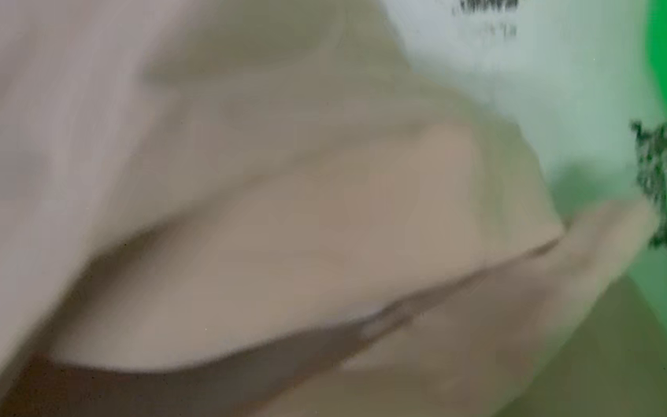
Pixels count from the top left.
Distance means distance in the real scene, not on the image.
What is the direct line distance between pixel <665, 38> and pixel <607, 322>? Answer in a sentence.
Measured in 3D, the distance from pixel <665, 38> to pixel <607, 322> is 8.7 cm.
Give me the range from the camera to pixel <665, 276>. Answer in a sentence.
The estimated depth of pixel <665, 276> from the camera is 14.8 cm.
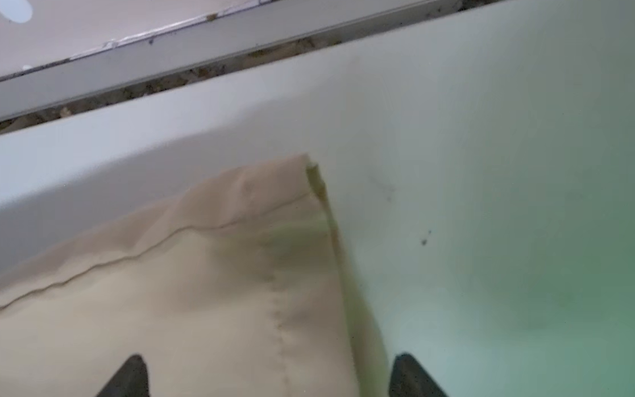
What is the direct line distance between pixel <113, 156> and pixel <574, 218>? Answer in a sentence.
Measured in 3D, the distance from pixel <113, 156> to pixel <574, 218> is 17.6 cm.
Give me the range from the camera to pixel <132, 86>. Answer in a sentence.
The estimated depth of pixel <132, 86> from the camera is 16.7 cm.
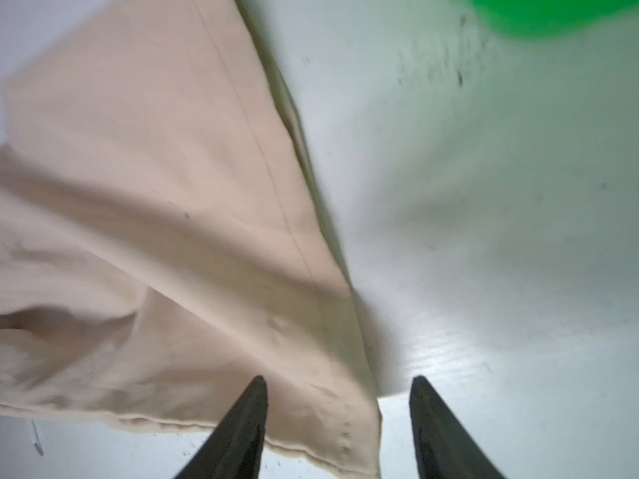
What is the direct line distance between pixel <273, 111> and pixel <244, 238>? Answer in a sentence.
Measured in 3D, the distance from pixel <273, 111> to pixel <244, 238> is 7.8 cm.
Give me the range from the camera to pixel <543, 436>. Answer in a sentence.
The estimated depth of pixel <543, 436> from the camera is 11.9 cm.
